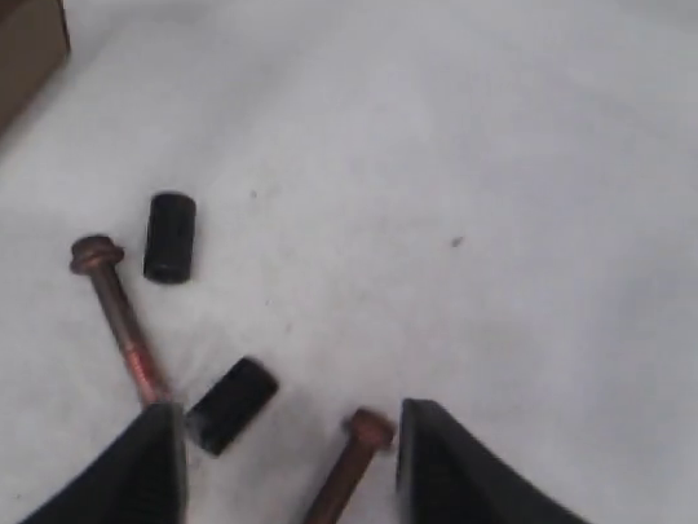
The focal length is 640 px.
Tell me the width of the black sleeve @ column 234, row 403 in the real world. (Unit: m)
0.017 m

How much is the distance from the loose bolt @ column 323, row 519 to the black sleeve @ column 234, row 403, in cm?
4.4 cm

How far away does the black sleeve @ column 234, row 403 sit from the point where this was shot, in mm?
201 mm

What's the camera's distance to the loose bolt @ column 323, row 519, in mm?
196 mm

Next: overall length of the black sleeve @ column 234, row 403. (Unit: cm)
3.2 cm

